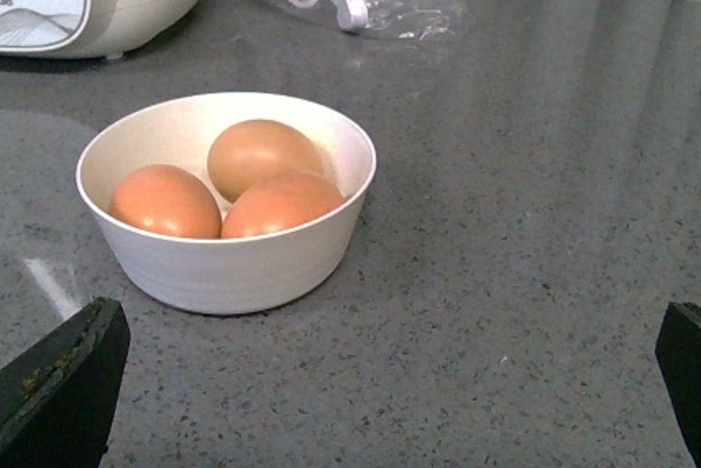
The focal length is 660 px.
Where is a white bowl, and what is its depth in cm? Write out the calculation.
Position in the image: (240, 275)
Endpoints: (87, 203), (361, 203)
Span in the image = 361 - 87 = 274 px
True span ≈ 10.3 cm
Depth = focal length × true span / span in the image = 660 × 10.3 / 274 = 24.8 cm
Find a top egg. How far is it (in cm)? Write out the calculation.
Position in the image: (251, 151)
Endpoints: (209, 170), (307, 139)
Span in the image = √((307 - 209)² + (170 - 139)²) = 103 px
True span ≈ 4.6 cm
Depth = focal length × true span / span in the image = 660 × 4.6 / 103 = 29.5 cm
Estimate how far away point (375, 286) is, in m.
0.270
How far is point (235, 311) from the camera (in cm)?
24.6
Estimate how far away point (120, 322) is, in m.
0.100
